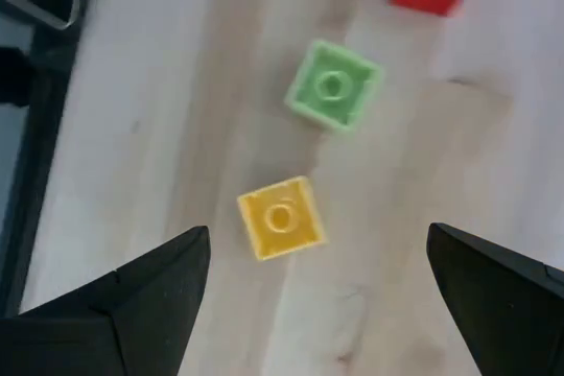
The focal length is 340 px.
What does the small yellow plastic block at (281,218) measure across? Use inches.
Somewhere near 1.3 inches.
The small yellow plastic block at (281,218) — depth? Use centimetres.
Approximately 15.9 centimetres.
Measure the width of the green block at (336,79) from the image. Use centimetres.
About 3.4 centimetres.
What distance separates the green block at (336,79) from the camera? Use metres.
About 0.156 metres.
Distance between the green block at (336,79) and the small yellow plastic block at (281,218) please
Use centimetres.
It comes to 6.9 centimetres.
